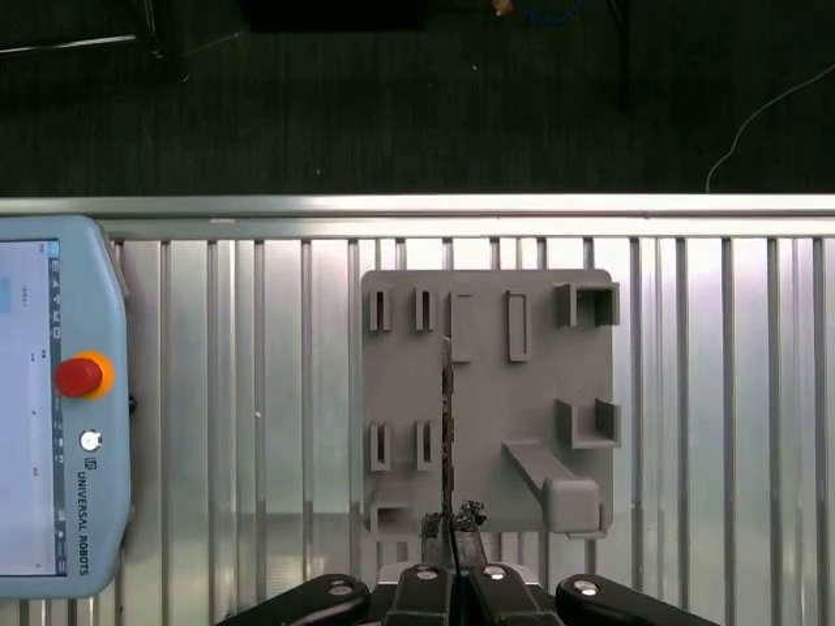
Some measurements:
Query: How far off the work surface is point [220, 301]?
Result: 0 mm
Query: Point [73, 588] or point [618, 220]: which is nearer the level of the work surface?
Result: point [618, 220]
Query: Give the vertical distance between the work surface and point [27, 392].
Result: 35 mm
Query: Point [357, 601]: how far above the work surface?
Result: 328 mm
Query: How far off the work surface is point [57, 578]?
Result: 38 mm
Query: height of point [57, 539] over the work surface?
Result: 35 mm
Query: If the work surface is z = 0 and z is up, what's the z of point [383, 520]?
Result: 28 mm
